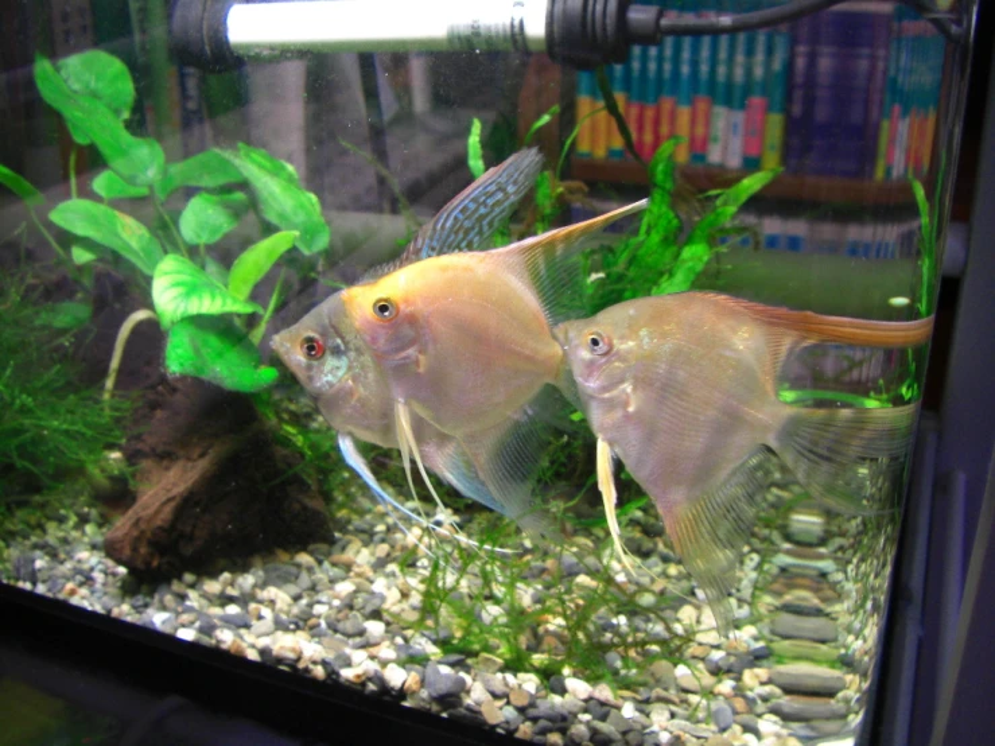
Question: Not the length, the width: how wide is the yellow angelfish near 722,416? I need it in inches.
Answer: 3.7 inches wide.

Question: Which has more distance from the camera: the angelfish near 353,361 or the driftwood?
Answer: The driftwood, I'd say.

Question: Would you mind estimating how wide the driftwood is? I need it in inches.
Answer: Approximately 3.0 inches.

